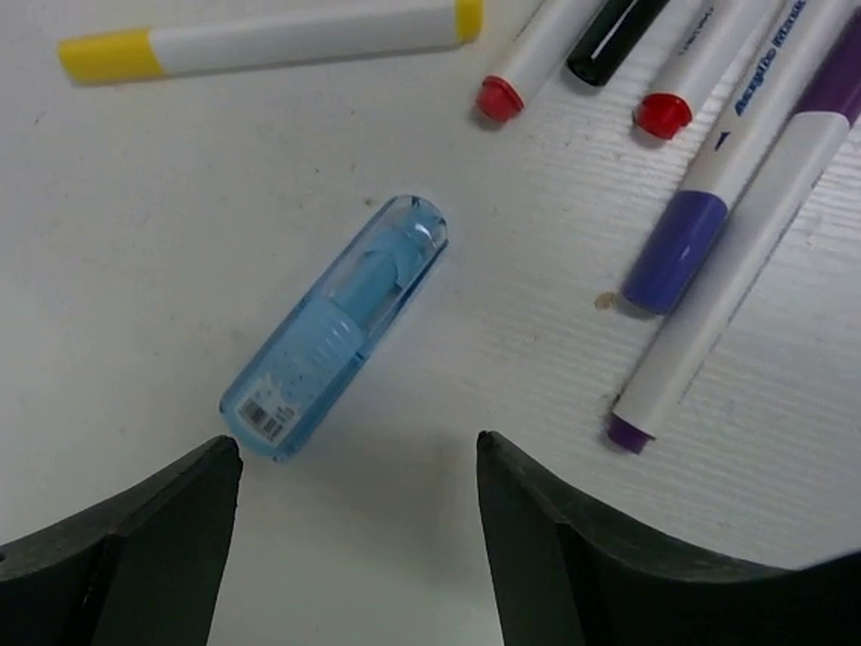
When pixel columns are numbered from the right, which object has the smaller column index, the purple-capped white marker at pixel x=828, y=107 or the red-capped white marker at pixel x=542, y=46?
the purple-capped white marker
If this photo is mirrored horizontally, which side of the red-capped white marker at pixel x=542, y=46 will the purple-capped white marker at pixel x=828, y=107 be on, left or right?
left
